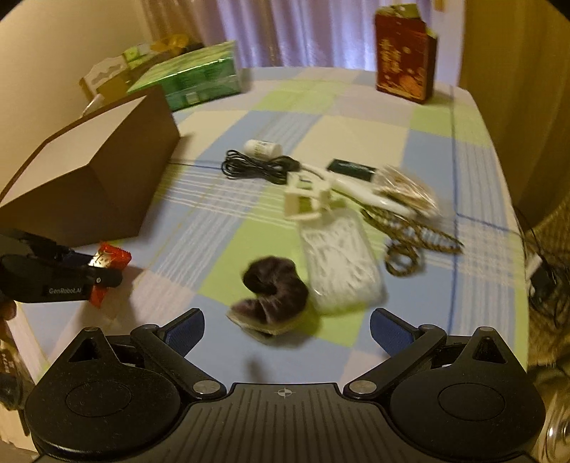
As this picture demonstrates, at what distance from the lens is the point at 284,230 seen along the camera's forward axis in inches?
10.61

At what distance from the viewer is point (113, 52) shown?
124.1cm

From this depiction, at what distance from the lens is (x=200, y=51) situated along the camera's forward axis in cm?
56.5

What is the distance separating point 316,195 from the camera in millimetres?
233

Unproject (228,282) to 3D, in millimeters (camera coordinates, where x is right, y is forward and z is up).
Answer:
(-51, 242, -34)

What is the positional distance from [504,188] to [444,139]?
122 mm

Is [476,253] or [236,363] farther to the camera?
[476,253]

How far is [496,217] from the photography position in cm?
23.6

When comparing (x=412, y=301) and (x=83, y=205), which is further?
(x=83, y=205)

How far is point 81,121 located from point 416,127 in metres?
0.617

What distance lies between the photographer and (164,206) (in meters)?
0.326

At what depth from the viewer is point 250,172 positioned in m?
0.333

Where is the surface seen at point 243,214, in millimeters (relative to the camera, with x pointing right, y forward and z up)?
(-44, 293, 35)

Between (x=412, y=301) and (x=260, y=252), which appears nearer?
(x=412, y=301)

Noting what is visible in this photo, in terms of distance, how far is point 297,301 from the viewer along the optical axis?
18.5 centimetres

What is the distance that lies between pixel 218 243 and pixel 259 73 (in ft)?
1.835

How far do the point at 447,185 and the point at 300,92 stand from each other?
35.6cm
